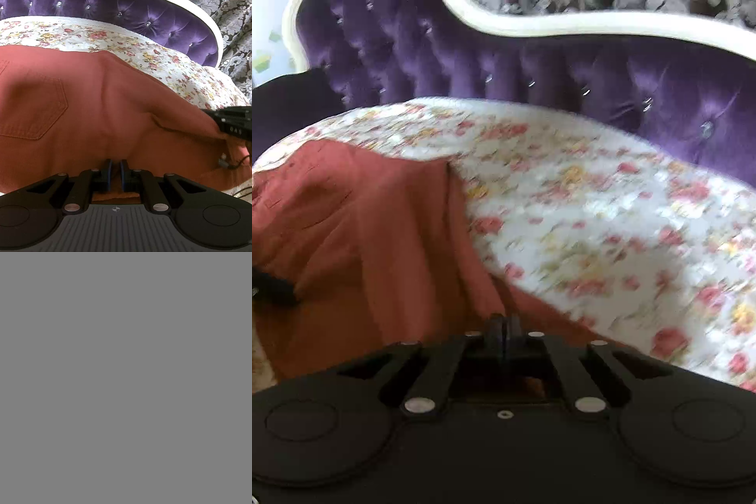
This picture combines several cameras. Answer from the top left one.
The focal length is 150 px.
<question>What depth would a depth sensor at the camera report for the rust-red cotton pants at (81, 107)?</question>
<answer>around 18.0 cm</answer>
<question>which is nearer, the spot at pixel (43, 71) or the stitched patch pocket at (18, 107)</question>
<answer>the stitched patch pocket at (18, 107)</answer>
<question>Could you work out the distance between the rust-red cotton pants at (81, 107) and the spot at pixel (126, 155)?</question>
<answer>around 8.0 cm</answer>
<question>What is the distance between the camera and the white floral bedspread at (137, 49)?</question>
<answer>around 36.5 cm</answer>
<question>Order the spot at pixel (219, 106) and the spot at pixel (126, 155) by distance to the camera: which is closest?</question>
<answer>the spot at pixel (126, 155)</answer>
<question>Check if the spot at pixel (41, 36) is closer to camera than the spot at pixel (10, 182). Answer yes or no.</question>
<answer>no</answer>
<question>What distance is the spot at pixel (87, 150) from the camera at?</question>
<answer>around 15.5 cm</answer>
